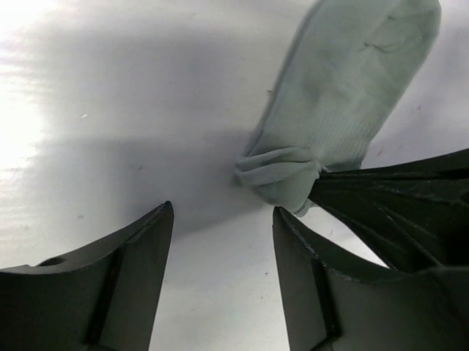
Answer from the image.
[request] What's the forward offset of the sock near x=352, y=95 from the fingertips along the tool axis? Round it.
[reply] 7cm
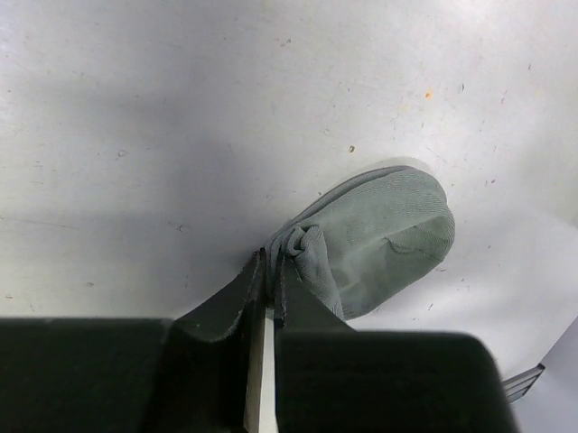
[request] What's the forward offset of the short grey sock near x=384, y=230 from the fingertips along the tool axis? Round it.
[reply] 2cm
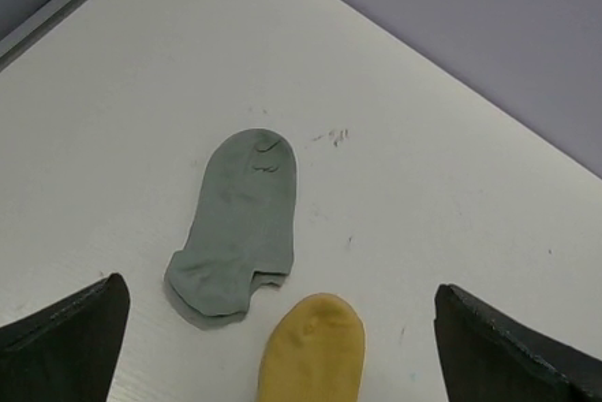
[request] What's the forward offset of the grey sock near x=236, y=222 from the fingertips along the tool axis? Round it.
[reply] 18cm
